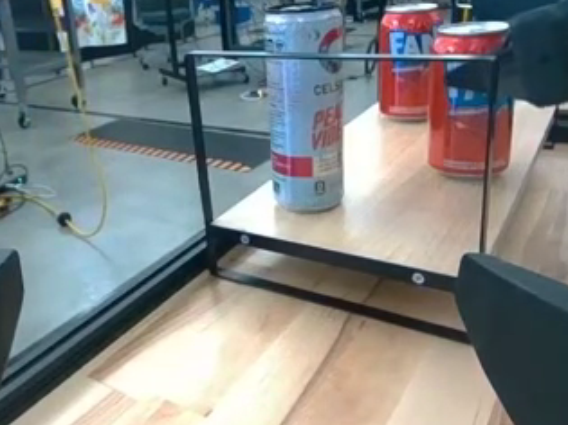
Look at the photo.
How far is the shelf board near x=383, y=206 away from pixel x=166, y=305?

It comes to 184 millimeters.

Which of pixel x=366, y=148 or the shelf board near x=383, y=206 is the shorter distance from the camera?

The shelf board near x=383, y=206.

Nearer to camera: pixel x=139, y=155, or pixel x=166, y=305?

Pixel x=166, y=305, it seems.

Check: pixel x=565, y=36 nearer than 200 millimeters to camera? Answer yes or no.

no

